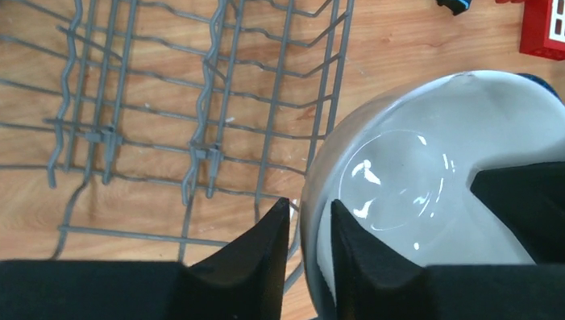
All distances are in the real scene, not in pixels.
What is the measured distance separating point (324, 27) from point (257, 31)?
0.068 meters

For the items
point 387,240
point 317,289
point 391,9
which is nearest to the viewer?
point 317,289

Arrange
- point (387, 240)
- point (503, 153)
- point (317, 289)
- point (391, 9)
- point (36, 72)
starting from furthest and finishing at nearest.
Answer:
point (391, 9), point (36, 72), point (387, 240), point (503, 153), point (317, 289)

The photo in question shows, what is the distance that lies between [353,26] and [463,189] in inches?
8.88

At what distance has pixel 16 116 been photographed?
0.288 meters

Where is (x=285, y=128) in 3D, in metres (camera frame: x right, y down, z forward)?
(0.004, -0.030, 0.332)

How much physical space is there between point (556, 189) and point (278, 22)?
266mm

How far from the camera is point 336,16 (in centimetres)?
33.5

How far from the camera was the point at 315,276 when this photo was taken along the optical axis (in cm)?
11.8

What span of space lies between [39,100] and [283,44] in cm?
20.5

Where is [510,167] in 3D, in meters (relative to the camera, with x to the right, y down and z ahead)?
(0.102, 0.003, 0.147)

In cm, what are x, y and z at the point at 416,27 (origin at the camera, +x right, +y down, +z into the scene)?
(14.0, -14.0, 35.4)

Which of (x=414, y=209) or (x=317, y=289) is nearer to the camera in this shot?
(x=317, y=289)

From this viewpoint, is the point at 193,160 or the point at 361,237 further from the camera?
the point at 193,160

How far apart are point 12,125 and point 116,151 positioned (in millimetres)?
74

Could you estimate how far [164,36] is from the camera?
1.002 feet

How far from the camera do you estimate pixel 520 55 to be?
384 mm

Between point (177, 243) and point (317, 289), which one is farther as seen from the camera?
point (177, 243)

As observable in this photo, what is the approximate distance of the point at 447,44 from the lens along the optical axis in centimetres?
36.3

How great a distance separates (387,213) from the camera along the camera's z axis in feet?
0.585

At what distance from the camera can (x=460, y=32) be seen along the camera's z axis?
366 millimetres

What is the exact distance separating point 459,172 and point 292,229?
0.195 metres

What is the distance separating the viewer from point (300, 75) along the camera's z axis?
32.9 centimetres
